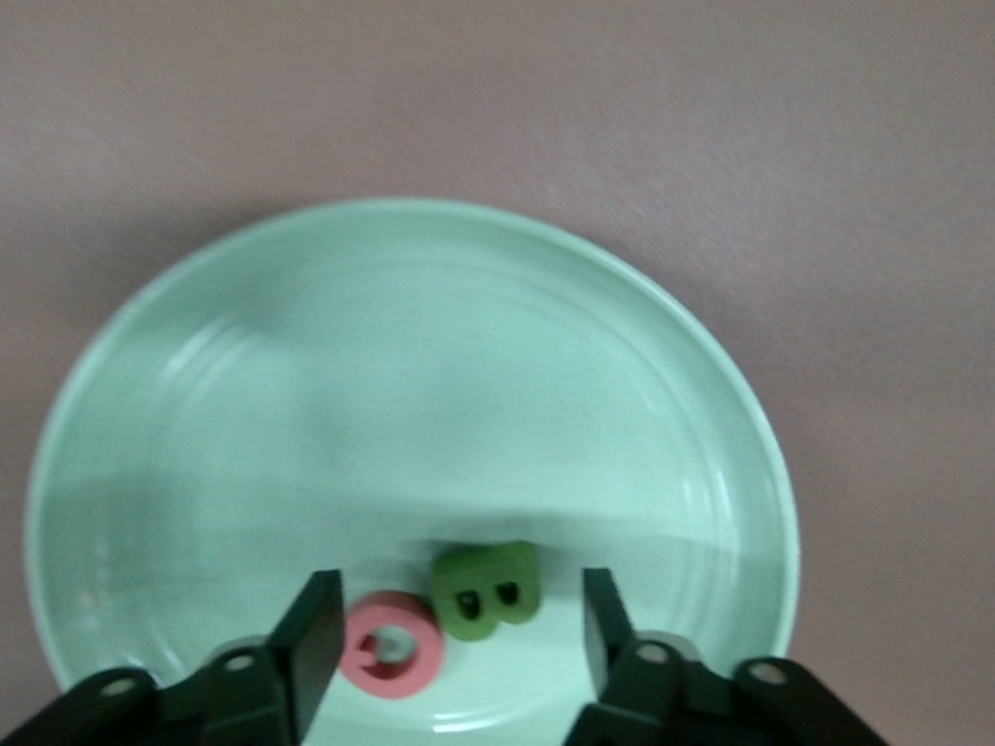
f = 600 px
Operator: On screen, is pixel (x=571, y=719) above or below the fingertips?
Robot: Pixel (x=571, y=719) appears below the fingertips in the image.
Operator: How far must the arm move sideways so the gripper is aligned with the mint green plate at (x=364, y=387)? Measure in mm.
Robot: About 26 mm left, I think.
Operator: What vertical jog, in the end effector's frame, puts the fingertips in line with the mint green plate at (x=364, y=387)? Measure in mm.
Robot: Moving 56 mm up aligns it.
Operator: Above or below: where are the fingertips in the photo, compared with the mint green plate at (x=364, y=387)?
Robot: The fingertips appear below the mint green plate at (x=364, y=387) in the photo.
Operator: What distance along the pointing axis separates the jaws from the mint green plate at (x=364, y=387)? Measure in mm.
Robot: About 7 mm along the axis.
